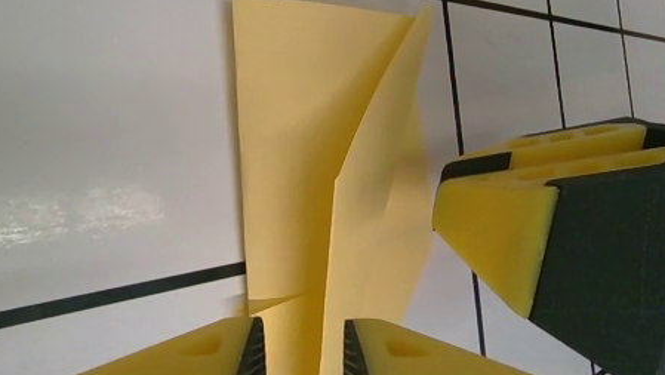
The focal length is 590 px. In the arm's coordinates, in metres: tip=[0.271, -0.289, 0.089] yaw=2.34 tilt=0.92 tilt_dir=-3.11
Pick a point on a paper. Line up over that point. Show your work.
Paper: at (322, 113)
Spot straight below the gripper: (102, 300)
Error right in the picture ≈ 0.076 m
Error up in the picture ≈ 0.059 m
Picture right, in the arm's axes = (cos(yaw), sin(yaw)) = (cos(2.34), sin(2.34)) = (-0.696, 0.718)
Picture up, in the arm's axes = (-sin(yaw), cos(yaw)) = (-0.718, -0.696)
Move = error right × picture right + error up × picture up = 0.076 × (-0.696, 0.718) + 0.059 × (-0.718, -0.696) = (-0.095, 0.014) m
Goal = tip + move = (0.271, -0.289) + (-0.095, 0.014) = (0.176, -0.275) m
Length of the move = √((-0.095)² + 0.014²) = 0.096 m
Lined up already (within 0.02 m)? 0.096 ≥ 0.02, so no
